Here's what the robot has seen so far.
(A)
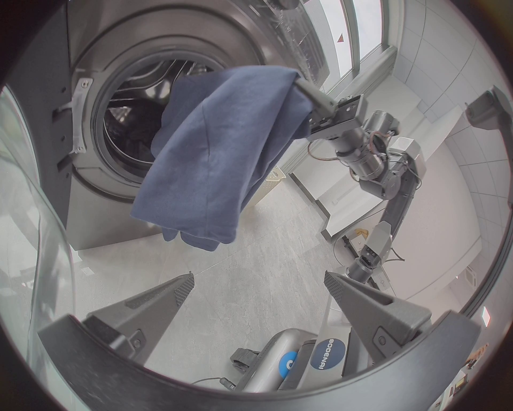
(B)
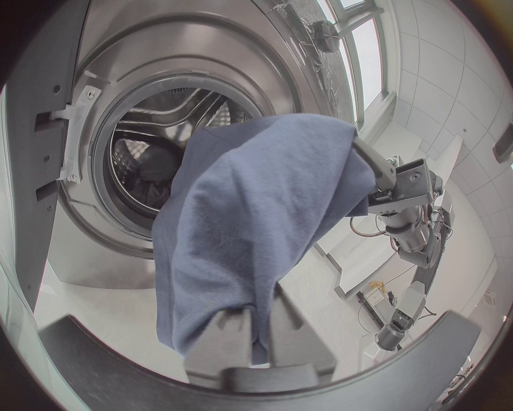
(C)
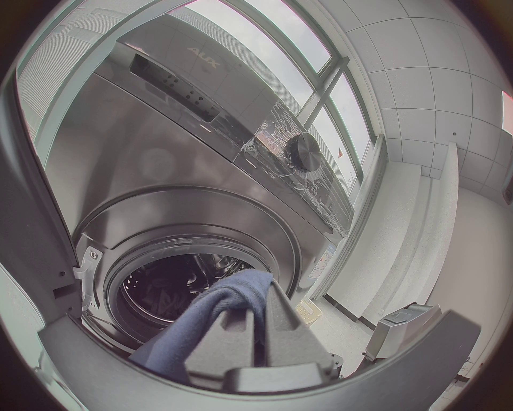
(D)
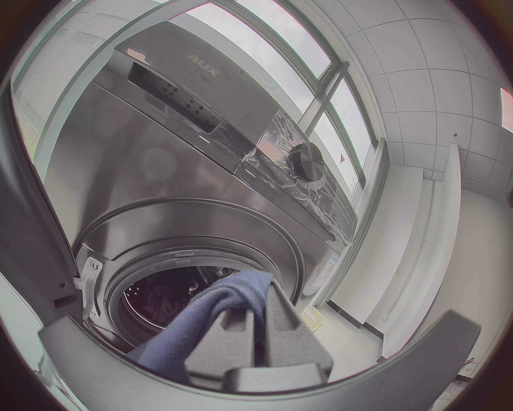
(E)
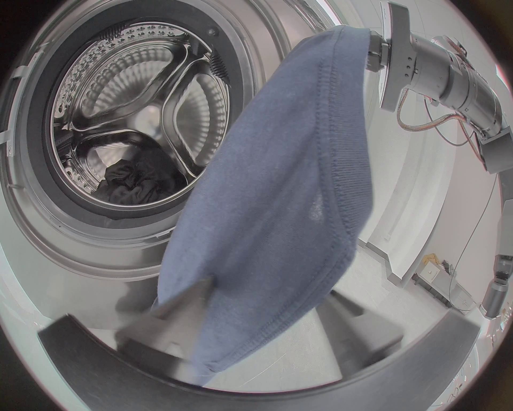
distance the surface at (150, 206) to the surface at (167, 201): 33 mm
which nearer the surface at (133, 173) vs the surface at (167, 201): the surface at (167, 201)
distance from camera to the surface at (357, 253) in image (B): 1990 mm
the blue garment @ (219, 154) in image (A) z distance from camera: 134 mm
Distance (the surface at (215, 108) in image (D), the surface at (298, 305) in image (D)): 437 mm
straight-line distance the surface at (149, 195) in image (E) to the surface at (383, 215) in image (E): 2500 mm
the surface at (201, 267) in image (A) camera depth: 554 mm
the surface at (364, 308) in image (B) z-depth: 1586 mm
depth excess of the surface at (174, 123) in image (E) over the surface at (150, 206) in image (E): 123 mm
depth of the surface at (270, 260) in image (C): 246 mm
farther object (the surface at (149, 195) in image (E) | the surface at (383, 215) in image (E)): the surface at (383, 215) in image (E)
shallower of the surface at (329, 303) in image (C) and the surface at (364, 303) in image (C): the surface at (364, 303) in image (C)
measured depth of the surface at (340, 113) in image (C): 1275 mm
